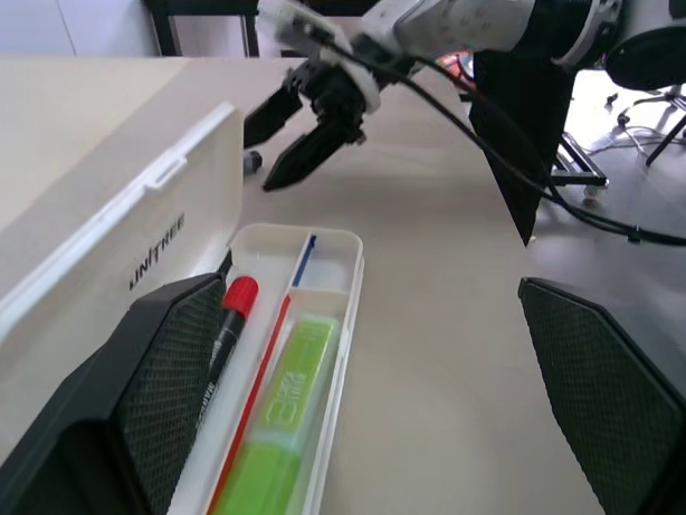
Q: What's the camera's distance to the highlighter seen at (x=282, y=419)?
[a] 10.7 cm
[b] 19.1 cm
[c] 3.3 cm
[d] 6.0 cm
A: b
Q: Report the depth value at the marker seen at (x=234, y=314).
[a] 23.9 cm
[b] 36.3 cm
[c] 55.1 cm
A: a
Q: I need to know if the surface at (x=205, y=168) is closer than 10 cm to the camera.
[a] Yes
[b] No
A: b
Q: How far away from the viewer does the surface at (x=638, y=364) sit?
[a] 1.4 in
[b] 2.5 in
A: b
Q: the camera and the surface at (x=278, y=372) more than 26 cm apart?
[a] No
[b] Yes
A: a
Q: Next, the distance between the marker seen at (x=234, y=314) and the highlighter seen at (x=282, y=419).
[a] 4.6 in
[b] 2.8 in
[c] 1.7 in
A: b
